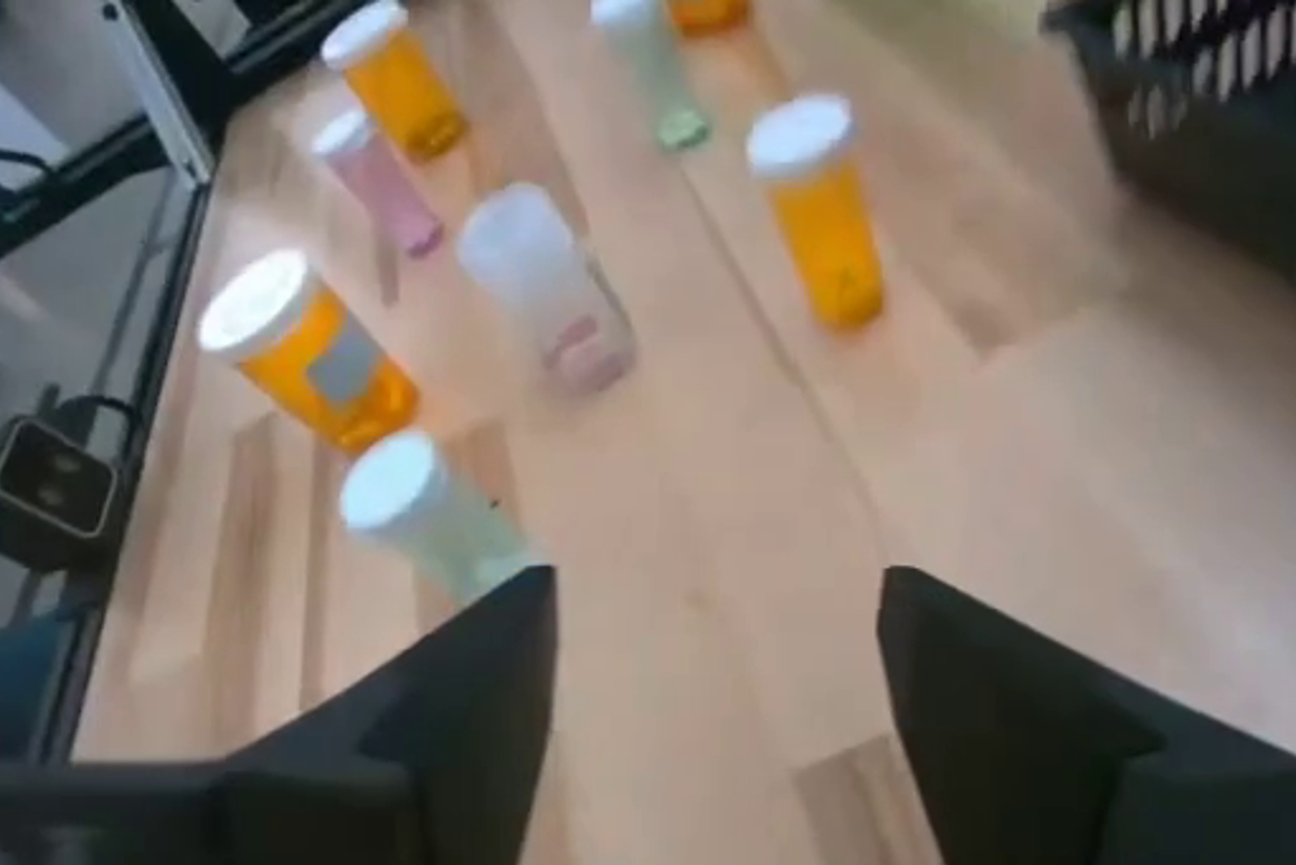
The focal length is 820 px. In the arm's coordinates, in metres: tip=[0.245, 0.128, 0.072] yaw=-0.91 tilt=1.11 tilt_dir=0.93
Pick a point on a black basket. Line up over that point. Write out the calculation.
Black basket: at (1266, 140)
Where the gripper would land: (894, 791)
Error right in the picture ≈ 0.109 m
Error up in the picture ≈ 0.106 m
Picture right, in the arm's axes = (cos(yaw), sin(yaw)) = (cos(-0.91), sin(-0.91)) = (0.614, -0.790)
Picture up, in the arm's axes = (-sin(yaw), cos(yaw)) = (0.790, 0.614)
Move = error right × picture right + error up × picture up = 0.109 × (0.614, -0.790) + 0.106 × (0.790, 0.614) = (0.151, -0.021) m
Goal = tip + move = (0.245, 0.128) + (0.151, -0.021) = (0.396, 0.107) m
Length of the move = √(0.151² + (-0.021)²) = 0.152 m
Lined up before the move (within 0.02 m)? 0.152 ≥ 0.02, so no
